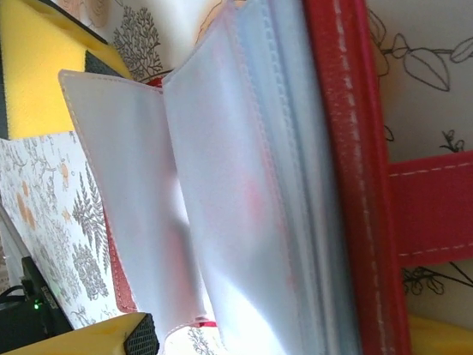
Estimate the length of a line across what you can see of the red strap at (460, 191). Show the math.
Actual span ≈ 2.1 cm
Edge pixels: (456, 154), (469, 257)
Span in the image = sqrt((469 - 456)^2 + (257 - 154)^2) = 104 px
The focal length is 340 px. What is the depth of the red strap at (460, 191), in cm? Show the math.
Depth = focal length * actual span / span in the image = 340 * 2.1 / 104 = 6.9 cm
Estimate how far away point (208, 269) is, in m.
0.11
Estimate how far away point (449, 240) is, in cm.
6.8
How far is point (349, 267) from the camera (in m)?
0.07
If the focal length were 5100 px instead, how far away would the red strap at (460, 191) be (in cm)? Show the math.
Depth = focal length * actual span / span in the image = 5100 * 2.1 / 104 = 103.0 cm
